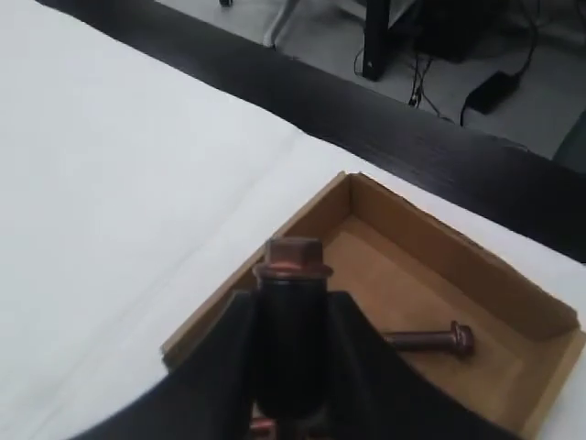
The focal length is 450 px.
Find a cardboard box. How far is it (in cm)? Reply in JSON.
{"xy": [414, 274], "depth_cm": 28.0}
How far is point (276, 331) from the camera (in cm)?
10.6
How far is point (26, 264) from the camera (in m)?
0.309
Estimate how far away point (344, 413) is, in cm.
9.4
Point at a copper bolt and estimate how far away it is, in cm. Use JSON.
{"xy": [456, 341], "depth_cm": 24.2}
